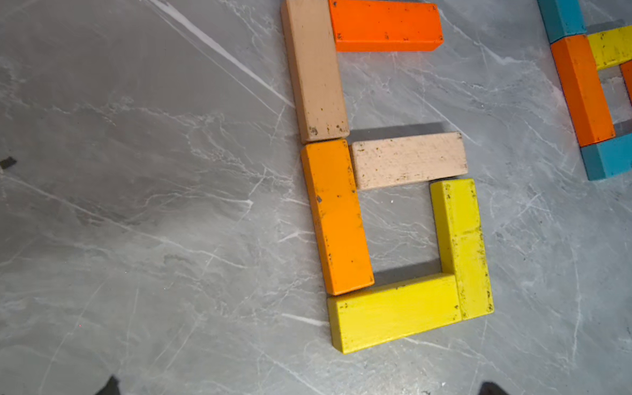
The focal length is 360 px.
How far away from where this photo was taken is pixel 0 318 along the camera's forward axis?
0.166 metres

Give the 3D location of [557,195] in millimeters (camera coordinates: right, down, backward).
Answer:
(203, -2, -312)

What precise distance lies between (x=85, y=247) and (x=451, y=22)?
0.977 ft

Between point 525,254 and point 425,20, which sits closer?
point 425,20

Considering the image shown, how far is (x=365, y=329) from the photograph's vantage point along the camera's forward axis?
0.217 meters

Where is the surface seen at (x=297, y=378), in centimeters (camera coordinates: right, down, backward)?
(-1.2, 10.1, -21.3)

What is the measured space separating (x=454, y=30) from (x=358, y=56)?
3.71 inches

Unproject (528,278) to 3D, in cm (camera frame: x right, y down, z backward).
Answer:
(16.6, 5.9, -28.8)

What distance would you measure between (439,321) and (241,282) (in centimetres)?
13.0

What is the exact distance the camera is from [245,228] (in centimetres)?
21.3

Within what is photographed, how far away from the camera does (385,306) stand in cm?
22.4

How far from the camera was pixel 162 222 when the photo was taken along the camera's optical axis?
19.7cm

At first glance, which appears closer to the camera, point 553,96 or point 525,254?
point 525,254

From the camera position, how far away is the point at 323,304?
0.225 m

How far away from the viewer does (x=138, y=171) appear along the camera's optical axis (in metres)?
0.196

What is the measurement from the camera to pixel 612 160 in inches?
12.58

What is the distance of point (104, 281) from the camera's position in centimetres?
18.3

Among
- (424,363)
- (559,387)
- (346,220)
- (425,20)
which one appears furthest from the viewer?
(559,387)

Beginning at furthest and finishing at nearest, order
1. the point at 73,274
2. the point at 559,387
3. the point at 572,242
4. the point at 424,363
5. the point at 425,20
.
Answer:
the point at 572,242 > the point at 559,387 > the point at 425,20 > the point at 424,363 > the point at 73,274

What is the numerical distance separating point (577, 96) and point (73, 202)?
0.388 metres

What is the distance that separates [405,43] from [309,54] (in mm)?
77

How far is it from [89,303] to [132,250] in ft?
0.103

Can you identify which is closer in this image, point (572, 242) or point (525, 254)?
point (525, 254)
